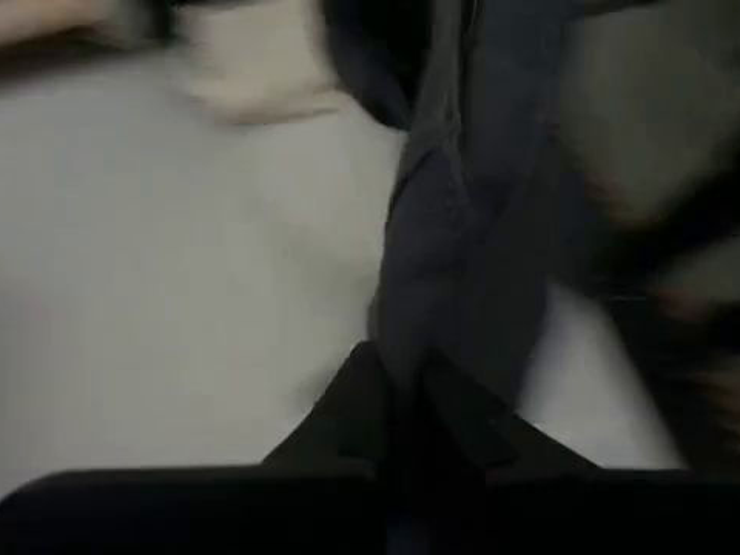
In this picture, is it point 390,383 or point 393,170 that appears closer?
point 390,383

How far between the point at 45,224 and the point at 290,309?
0.31m

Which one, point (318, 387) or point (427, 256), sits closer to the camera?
point (427, 256)

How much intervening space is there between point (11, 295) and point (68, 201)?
12.4cm

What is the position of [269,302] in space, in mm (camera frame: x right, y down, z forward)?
(-106, 27, 527)

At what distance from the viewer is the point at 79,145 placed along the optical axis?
616 millimetres

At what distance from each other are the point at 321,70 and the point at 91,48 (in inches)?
13.12

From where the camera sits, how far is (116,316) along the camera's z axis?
52.4cm

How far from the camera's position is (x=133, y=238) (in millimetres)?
561

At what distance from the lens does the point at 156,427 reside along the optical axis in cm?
47.8

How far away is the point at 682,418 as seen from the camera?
0.46 m

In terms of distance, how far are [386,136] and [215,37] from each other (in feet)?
0.83

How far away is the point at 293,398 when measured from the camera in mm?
487

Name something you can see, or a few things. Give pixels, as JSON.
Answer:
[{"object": "shorts", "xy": [446, 309]}]

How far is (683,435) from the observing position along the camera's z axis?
0.45 meters

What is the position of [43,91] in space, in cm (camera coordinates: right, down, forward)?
(-43.2, -24.6, 65.4)

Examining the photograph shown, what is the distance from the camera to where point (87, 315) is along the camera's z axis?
0.53m
